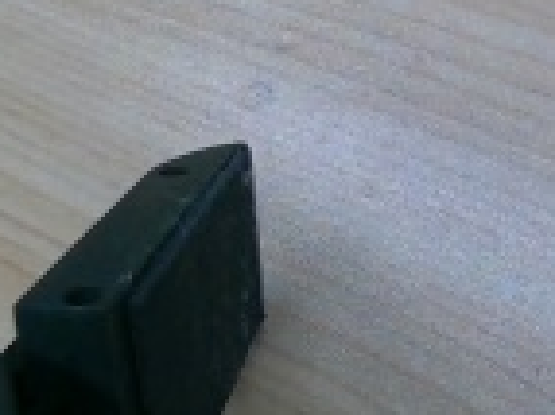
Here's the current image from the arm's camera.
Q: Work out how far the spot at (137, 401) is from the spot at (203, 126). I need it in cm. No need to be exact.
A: approx. 6 cm
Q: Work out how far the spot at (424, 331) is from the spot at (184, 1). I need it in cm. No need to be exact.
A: approx. 6 cm
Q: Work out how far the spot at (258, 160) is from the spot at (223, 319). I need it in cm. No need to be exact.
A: approx. 4 cm
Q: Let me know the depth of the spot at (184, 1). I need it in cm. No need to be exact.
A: approx. 13 cm
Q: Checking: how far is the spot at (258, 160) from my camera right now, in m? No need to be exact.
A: approx. 0.12 m
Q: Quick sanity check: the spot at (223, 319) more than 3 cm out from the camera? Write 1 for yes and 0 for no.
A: 1
